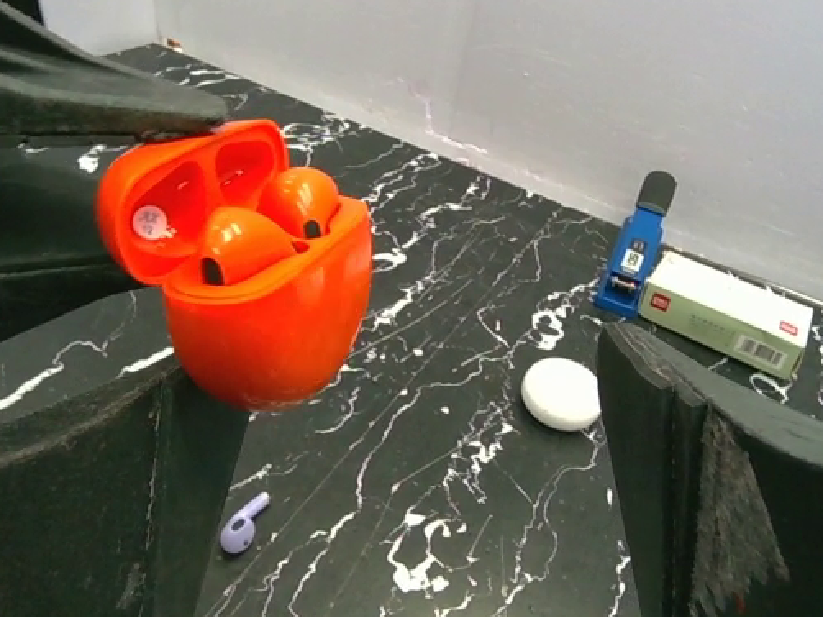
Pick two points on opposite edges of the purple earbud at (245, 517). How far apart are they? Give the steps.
Real span ≈ 2.8 cm
Opposite edges: (228, 553), (257, 496)
Apparent span = √((257 − 228)² + (553 − 496)²) = 64 px
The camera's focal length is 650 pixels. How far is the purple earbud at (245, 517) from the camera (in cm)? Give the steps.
Distance from the camera = focal length × real span ÷ apparent span = 650 × 2.8 ÷ 64 = 28.4 cm
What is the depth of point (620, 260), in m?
0.48
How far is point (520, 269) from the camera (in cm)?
50.7
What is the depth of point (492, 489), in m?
0.34
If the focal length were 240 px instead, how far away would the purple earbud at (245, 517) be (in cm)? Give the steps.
Distance from the camera = focal length × real span ÷ apparent span = 240 × 2.8 ÷ 64 = 10.5 cm
